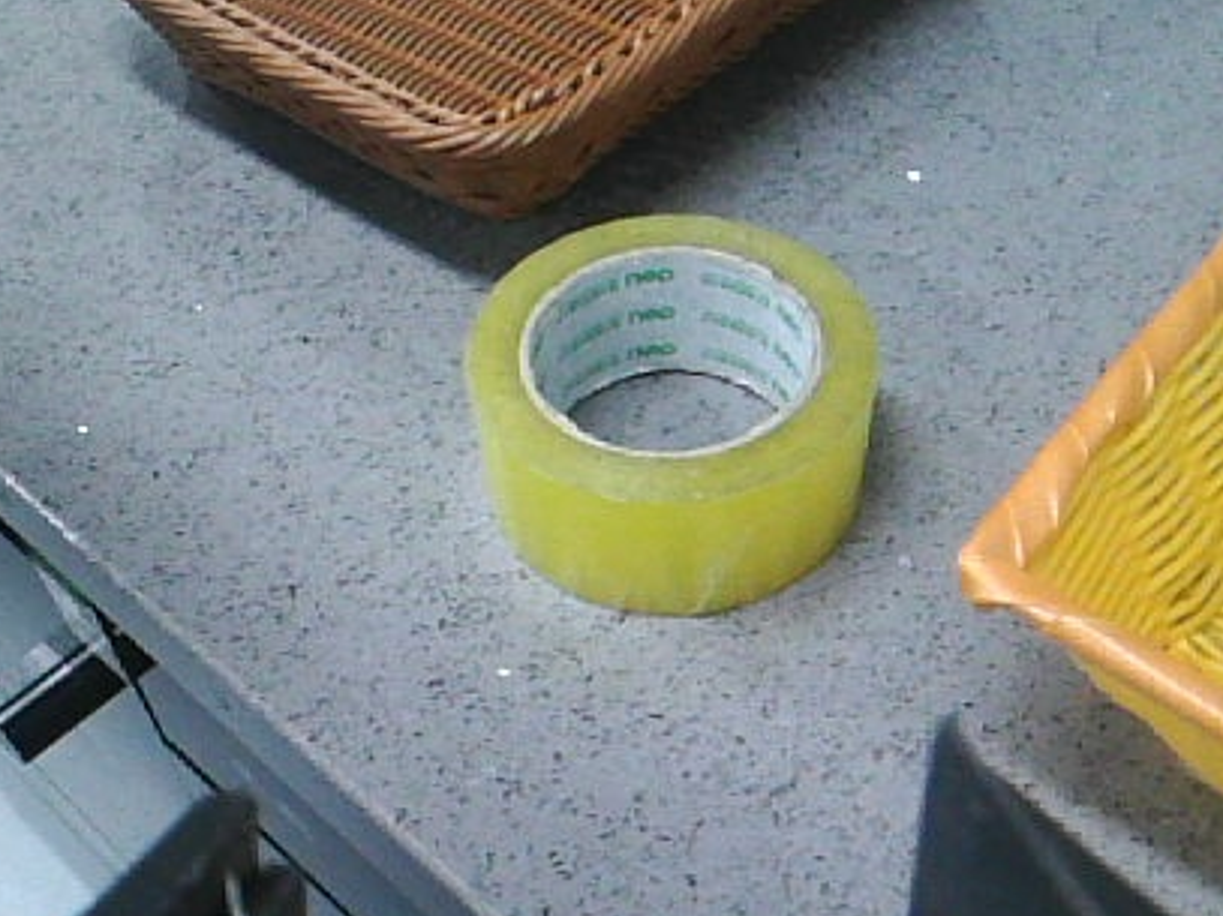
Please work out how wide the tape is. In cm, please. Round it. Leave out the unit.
10
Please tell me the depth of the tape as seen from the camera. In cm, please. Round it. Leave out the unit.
37
